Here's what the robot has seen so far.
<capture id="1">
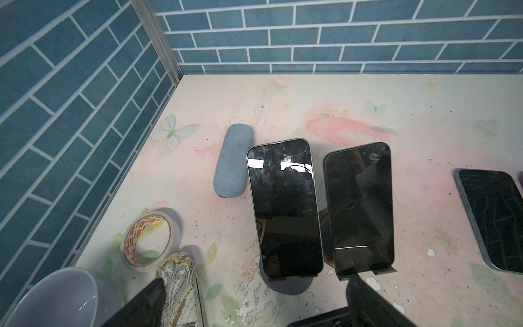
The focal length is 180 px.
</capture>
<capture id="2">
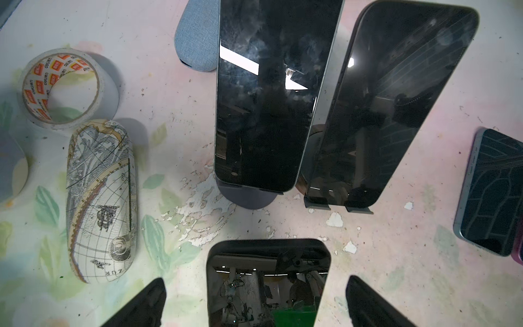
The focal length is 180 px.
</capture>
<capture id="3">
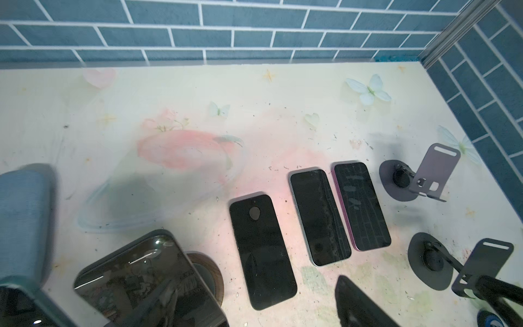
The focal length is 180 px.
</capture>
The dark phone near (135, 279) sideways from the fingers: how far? It comes to 93 millimetres left.
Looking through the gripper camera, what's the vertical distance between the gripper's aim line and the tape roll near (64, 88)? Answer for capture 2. Offset is 81 millimetres up.
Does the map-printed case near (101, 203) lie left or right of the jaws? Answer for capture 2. For the map-printed case near (101, 203), it's left.
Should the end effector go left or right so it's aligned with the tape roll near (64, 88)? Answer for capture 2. Left, I think.
